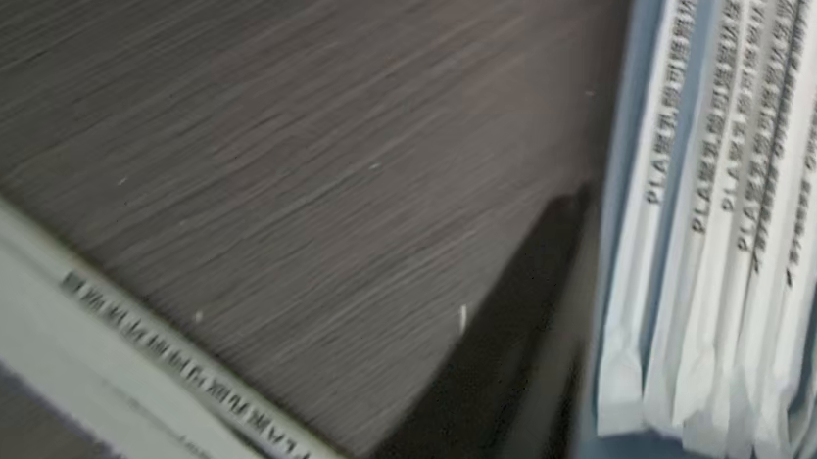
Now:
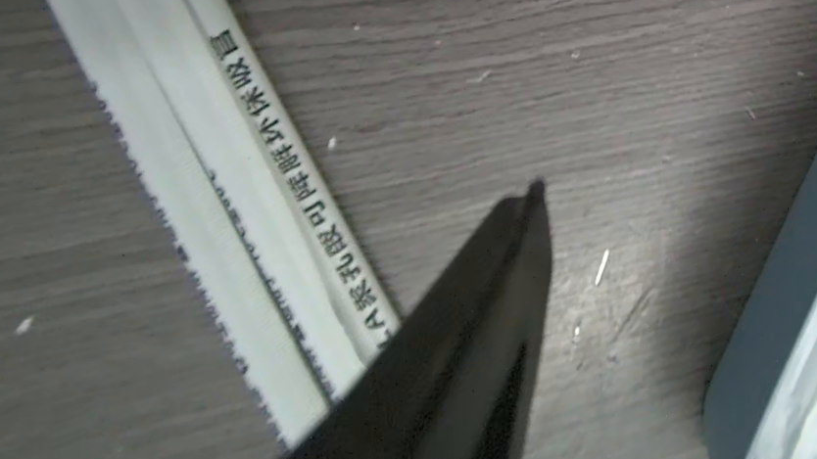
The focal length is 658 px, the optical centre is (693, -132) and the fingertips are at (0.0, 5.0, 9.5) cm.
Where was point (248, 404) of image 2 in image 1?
out of view
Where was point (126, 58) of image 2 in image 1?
[5, 324]
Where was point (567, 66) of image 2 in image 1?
[372, 176]
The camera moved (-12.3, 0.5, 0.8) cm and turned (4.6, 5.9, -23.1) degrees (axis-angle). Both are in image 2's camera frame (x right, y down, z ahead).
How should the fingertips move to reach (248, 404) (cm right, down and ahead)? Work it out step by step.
Same point in image 1: out of view, so can't triangulate
Depth by eye ~ 15.8 cm
Right of the camera ~ -10.8 cm
Down from the camera ~ 12.1 cm
From the fingertips = (right, down, depth) - fingertips = (-10.8, 12.1, 15.8) - (0.0, 5.0, 9.5) = (-10.8, 7.1, 6.3) cm
If I closed now, would that point be between the fingertips? no
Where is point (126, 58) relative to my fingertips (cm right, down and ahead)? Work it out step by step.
Same point in image 1: (5, 324)
Lens distortion: small
With the camera's turn undone = (5, 324) rotated by (-4.6, -5.9, 23.1) degrees = (-363, 88)
Parallax in x = -363 - 126 = -489 px
Pixels from centre = -363 - 693 = -1056 px
Depth = (focal length * move right - pixels from centre * move ahead) / parallax = (658 * (-12.3) - (-1056) * 0.8) / (-489) = (-8093.4 - (-844.8)) / (-489) = -7248.6 / (-489) = 14.8 cm
Right of the camera ~ -12.8 cm
Down from the camera ~ 4.0 cm
From the fingertips = (right, down, depth) - fingertips = (-12.8, 4.0, 14.8) - (0.0, 5.0, 9.5) = (-12.8, -1.0, 5.3) cm
If I closed now, would that point be between the fingertips? no
